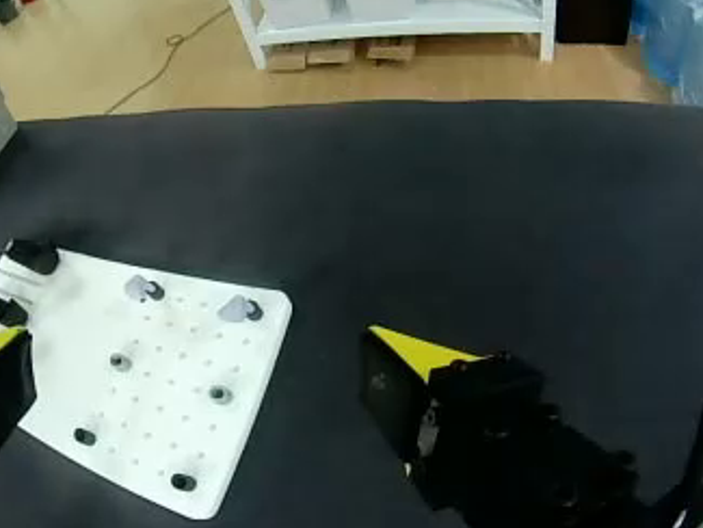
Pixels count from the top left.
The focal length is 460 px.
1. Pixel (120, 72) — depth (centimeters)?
It's roughly 193.4 cm from the lens.
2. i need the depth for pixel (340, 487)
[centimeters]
Roughly 24.4 cm from the viewpoint.
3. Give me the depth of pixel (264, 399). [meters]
0.277 m from the camera.
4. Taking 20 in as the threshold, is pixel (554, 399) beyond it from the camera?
no
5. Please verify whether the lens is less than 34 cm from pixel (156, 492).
yes
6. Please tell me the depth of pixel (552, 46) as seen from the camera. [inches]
Its depth is about 56.0 in.
